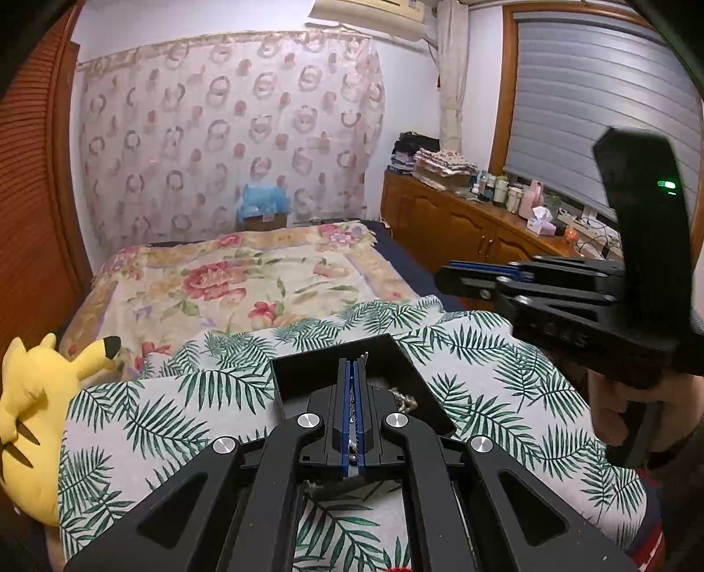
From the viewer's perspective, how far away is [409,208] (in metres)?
1.881

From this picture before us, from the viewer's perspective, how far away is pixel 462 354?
0.344m

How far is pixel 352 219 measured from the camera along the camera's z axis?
6.745ft

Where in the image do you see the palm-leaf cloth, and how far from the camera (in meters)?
(175, 418), 0.222 meters

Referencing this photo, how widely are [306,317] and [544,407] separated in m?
0.678

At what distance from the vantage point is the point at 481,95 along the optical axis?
138.9 cm

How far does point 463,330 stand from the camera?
1.261ft

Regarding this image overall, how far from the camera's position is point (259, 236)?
1235mm

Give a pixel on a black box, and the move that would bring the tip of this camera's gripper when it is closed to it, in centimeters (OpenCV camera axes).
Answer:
[308, 369], offset (-4.2, 3.4, 12.8)

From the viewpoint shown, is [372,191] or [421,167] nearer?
[421,167]

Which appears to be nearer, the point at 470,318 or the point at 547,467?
the point at 547,467

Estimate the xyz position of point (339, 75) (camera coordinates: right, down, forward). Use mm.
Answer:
(-91, -1613, 1452)

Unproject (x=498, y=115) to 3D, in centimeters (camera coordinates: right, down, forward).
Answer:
(100.8, -126.0, 133.4)

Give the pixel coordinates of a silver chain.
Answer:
[403, 401]

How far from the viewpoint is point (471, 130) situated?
5.226 ft

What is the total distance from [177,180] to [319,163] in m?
1.044

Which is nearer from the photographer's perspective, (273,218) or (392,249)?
(392,249)

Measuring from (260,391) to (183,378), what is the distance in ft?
0.325

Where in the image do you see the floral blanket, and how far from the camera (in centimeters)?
(246,281), 95.1 centimeters

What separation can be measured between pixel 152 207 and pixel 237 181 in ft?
2.173

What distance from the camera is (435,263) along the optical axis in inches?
68.23
